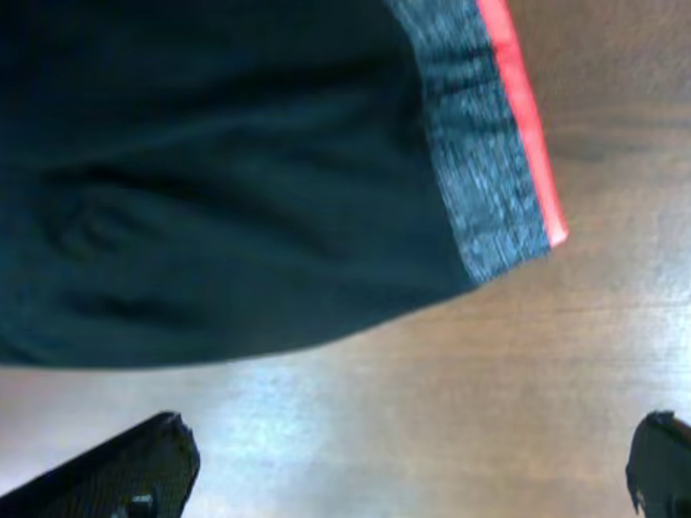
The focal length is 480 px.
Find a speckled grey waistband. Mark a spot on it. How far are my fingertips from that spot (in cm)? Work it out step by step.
Where the fingertips would meet: at (409, 438), depth ≈ 9.5 cm
Speckled grey waistband: at (478, 153), depth ≈ 19.3 cm
Ahead = object depth − fingertip depth = 19.3 − 9.5 = 9.8 cm
Right of the fingertips ≈ 2.8 cm
Down from the fingertips ≈ -7.9 cm
Total distance = √(ahead² + right² + down²) = √(9.8² + 2.8² + (-7.9)²) = 12.9 cm
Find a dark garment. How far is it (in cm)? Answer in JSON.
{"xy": [253, 183], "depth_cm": 24.8}
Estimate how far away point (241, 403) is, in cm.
34.5
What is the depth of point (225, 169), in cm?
25.2
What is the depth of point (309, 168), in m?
0.231
